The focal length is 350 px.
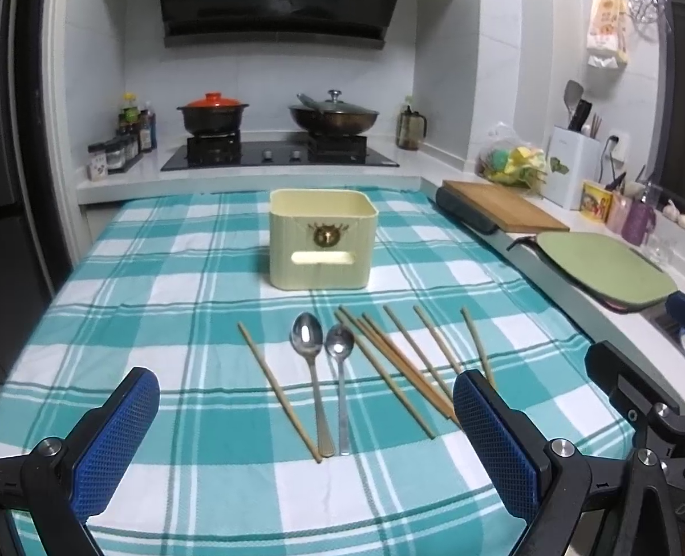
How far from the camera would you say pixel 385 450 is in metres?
0.315

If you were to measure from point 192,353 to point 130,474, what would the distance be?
0.584 feet

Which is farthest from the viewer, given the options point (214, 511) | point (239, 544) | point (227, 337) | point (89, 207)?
point (89, 207)

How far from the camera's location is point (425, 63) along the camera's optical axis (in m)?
1.275

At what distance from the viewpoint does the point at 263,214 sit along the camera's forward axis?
31.23 inches

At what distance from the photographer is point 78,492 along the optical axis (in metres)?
0.050

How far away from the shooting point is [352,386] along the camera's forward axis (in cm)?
38.6

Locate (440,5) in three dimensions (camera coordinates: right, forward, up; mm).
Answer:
(428, 1054, 1072)

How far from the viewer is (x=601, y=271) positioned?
0.541 meters

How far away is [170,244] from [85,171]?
20.73 inches

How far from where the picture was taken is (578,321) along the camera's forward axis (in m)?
0.497

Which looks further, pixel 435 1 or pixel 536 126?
pixel 435 1

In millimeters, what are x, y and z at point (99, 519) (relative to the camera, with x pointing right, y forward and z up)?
(-199, 193, -211)

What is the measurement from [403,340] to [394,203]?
56.5 cm

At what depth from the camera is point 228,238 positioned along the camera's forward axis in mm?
677

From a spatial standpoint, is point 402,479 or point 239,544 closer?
point 239,544

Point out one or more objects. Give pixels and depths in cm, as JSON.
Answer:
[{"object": "teal-and-white checked woven tablecloth", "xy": [170, 470], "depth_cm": 25.9}, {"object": "cream rounded-square ribbed plastic holder", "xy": [320, 246], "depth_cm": 51.0}]

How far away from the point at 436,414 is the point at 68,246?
38.98 inches
